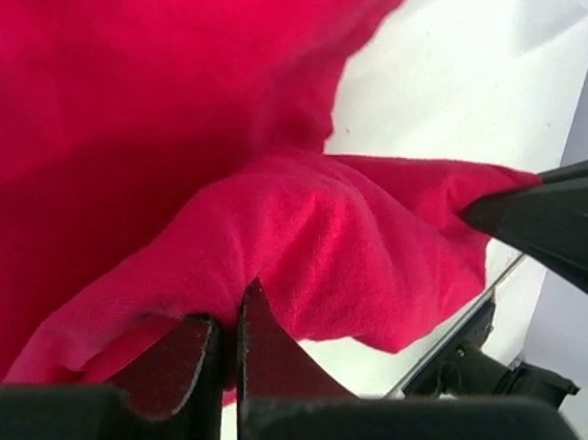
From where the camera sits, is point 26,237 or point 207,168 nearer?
point 26,237

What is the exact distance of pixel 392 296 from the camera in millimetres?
175

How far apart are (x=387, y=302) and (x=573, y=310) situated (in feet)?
2.686

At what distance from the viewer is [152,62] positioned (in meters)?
0.191

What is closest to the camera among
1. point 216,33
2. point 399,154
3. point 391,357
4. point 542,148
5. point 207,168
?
point 216,33

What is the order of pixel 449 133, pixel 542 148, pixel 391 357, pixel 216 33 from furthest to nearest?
pixel 542 148, pixel 391 357, pixel 449 133, pixel 216 33

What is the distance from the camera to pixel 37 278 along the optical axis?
17.8 cm

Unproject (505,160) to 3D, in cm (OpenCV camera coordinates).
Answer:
(21.3, -6.1, 56.7)

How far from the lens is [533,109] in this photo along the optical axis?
0.569 meters

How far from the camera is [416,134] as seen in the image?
0.397m

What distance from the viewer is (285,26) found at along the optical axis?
0.217m

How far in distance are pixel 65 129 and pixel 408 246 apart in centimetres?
11.8

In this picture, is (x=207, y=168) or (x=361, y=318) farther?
(x=207, y=168)

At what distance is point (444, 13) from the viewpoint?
1.181 ft

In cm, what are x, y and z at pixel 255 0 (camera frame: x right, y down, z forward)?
(-1.4, -8.2, 20.4)

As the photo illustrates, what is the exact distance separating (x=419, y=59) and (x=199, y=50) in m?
0.200

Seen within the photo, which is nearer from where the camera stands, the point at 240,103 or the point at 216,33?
the point at 216,33

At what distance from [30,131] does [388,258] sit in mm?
118

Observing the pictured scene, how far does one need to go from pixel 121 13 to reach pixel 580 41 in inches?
22.37

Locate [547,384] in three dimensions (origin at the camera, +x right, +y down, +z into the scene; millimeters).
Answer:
(266, 173, 593)

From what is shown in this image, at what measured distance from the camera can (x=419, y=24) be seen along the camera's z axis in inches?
13.49

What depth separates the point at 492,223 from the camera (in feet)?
0.705

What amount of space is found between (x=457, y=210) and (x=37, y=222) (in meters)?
0.154
